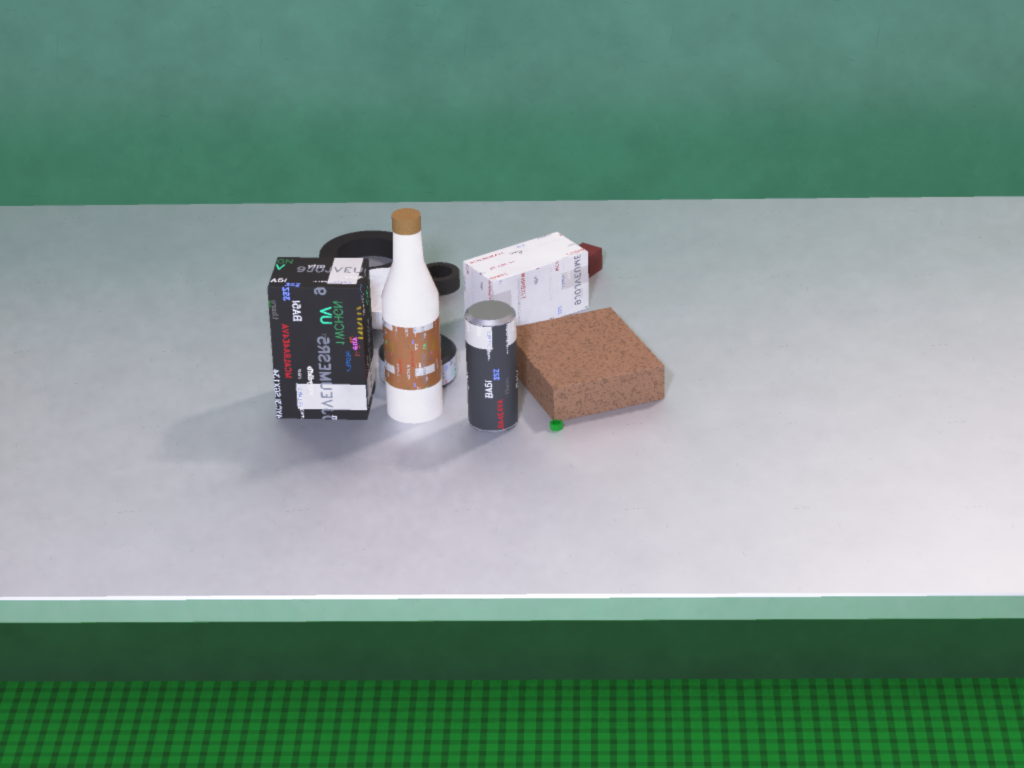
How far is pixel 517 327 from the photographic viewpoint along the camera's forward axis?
3.145 meters

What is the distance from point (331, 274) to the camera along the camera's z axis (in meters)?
3.011

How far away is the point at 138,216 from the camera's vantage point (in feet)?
11.511

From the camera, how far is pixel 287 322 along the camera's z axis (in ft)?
9.867

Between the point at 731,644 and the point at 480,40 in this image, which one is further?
the point at 731,644

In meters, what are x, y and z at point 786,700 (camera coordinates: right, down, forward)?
(0.382, 0.440, 4.005)

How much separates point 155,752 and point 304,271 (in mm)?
1139

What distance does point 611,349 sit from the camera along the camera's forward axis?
3.096 metres

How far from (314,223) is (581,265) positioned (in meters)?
0.403

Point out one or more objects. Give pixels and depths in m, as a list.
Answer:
- bottle [411,327]: 2.994 m

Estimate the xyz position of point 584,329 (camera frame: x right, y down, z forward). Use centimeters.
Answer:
(7.9, -5.9, 313.7)

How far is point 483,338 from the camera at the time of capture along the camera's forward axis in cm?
297.0

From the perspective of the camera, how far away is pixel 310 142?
12.031 feet

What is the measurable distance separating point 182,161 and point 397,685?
843mm

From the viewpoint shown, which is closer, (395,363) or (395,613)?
(395,613)

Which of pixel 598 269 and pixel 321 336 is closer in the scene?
pixel 321 336

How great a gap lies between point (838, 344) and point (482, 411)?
0.432 metres

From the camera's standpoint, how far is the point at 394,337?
118.34 inches
